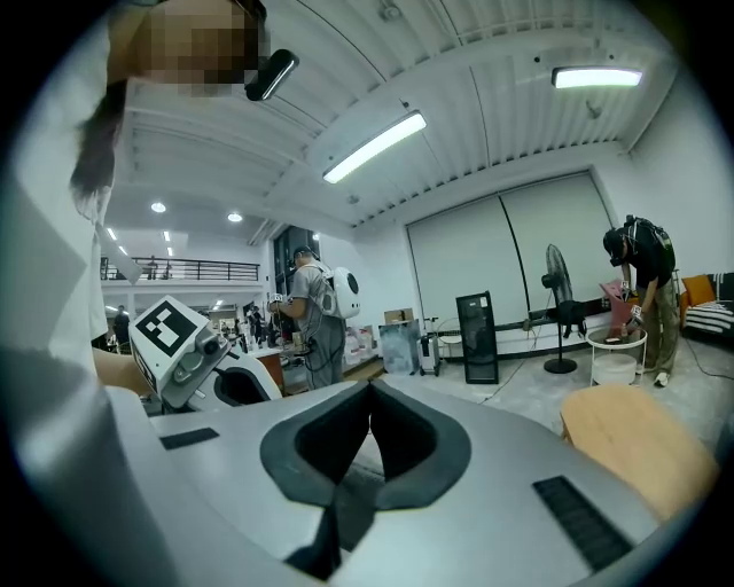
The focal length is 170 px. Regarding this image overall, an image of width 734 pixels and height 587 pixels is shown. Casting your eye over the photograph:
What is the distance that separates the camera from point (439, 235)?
2.913 m

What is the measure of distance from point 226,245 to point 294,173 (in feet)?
20.979

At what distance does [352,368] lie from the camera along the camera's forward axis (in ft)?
8.677

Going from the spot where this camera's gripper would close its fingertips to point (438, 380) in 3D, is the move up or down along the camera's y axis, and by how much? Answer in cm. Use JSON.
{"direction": "down", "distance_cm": 109.5}

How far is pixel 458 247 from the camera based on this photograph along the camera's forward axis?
2734mm

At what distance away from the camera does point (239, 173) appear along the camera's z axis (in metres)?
1.550

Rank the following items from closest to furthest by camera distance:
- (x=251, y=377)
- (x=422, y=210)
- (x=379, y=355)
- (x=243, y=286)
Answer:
(x=251, y=377), (x=422, y=210), (x=379, y=355), (x=243, y=286)

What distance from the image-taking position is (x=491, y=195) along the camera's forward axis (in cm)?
233.0

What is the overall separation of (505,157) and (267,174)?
11.290 feet

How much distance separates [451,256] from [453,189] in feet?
3.752

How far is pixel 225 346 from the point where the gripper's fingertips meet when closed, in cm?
17.8

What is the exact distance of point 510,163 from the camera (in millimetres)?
1858

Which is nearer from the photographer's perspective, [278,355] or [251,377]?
[251,377]

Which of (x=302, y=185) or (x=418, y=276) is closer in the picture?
(x=302, y=185)

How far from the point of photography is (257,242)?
6719 mm

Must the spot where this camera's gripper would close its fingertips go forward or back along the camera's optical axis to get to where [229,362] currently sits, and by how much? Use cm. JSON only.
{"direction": "forward", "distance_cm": 5.5}

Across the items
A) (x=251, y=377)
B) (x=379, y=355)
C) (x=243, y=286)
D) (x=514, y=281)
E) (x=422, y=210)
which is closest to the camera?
(x=251, y=377)

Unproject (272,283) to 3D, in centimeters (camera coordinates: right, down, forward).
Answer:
(-413.3, -47.4, 655.9)

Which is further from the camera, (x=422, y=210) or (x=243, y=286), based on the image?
(x=243, y=286)

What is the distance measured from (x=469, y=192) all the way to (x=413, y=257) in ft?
4.996

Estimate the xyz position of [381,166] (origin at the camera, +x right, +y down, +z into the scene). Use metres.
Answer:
(0.134, -1.792, 2.069)

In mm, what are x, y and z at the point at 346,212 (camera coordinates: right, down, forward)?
(-474, -1579, 3081)

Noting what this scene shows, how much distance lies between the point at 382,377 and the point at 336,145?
314.7 cm

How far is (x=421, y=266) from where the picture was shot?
123.19 inches

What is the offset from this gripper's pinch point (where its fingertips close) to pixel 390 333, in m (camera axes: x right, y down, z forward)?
(0.304, 0.548, 2.559)

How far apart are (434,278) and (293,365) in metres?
2.941

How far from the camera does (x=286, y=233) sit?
6.249 m
